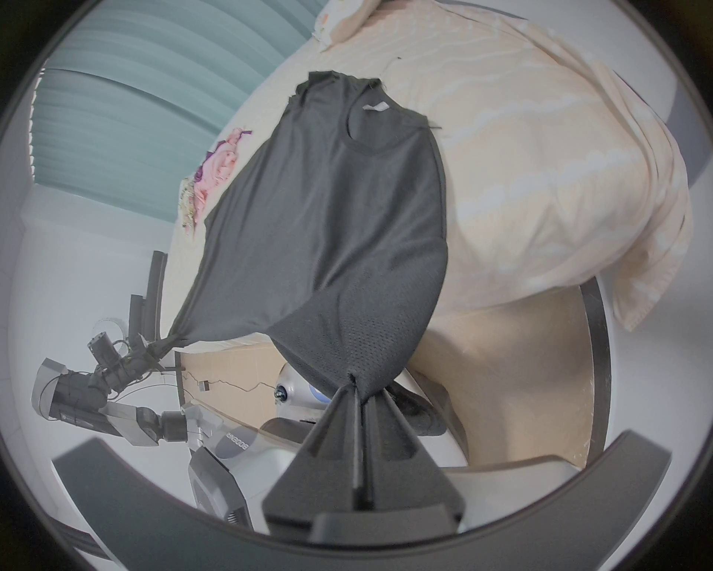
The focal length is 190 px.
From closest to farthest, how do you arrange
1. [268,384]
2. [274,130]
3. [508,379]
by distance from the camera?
[274,130], [508,379], [268,384]

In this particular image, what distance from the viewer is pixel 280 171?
0.294 metres

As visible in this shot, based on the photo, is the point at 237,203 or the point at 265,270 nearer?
the point at 265,270

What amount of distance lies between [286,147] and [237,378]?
4.358ft

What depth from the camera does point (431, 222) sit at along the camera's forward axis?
0.145 m

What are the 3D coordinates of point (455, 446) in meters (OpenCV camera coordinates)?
(0.189, 0.304, 0.273)

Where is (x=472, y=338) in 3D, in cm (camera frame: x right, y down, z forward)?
(32.5, 14.6, 47.6)

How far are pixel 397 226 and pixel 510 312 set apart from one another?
0.492 meters

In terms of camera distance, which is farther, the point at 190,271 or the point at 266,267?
the point at 190,271

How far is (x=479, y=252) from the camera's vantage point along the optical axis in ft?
0.459

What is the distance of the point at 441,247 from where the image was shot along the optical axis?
5.43 inches

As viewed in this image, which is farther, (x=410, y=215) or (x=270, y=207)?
(x=270, y=207)

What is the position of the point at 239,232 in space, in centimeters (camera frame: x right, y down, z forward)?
(-23.2, -10.5, 34.2)

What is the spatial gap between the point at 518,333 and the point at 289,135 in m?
0.712

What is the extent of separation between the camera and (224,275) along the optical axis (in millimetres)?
348

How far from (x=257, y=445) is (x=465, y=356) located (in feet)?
1.704

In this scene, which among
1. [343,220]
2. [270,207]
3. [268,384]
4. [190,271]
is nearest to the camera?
[343,220]

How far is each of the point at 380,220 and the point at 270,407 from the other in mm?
1088

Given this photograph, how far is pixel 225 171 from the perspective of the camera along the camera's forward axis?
19.12 inches

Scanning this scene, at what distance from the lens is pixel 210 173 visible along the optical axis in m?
0.505

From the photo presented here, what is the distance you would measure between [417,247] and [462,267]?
51mm

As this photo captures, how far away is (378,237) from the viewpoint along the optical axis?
0.552 ft

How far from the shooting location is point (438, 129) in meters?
0.151
